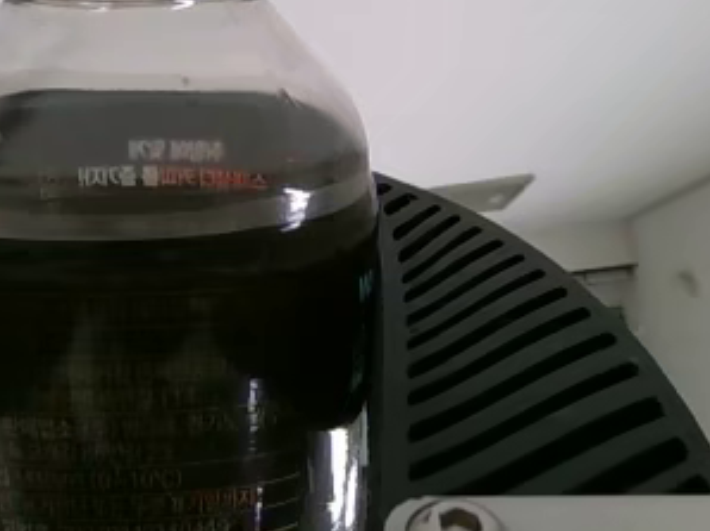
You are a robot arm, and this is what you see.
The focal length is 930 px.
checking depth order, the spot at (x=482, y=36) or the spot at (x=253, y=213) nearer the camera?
The spot at (x=253, y=213).
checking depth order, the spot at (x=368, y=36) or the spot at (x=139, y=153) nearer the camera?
The spot at (x=139, y=153).
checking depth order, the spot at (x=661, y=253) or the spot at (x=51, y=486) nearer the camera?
The spot at (x=51, y=486).
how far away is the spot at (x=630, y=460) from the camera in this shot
Around 85 millimeters.
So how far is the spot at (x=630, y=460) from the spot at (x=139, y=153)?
Around 54 millimeters.
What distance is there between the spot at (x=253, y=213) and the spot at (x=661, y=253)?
Around 2768 millimeters.
